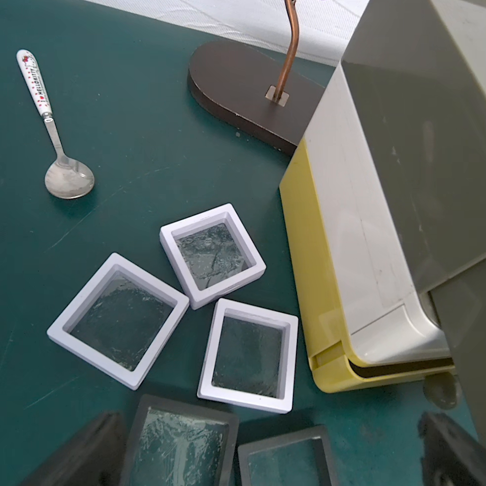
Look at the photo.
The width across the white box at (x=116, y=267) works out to 7.0 centimeters.
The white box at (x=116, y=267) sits 25.8 centimeters from the camera.
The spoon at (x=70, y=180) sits 27.8 centimeters from the camera.
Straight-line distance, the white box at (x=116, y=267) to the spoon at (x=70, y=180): 8.4 centimeters.
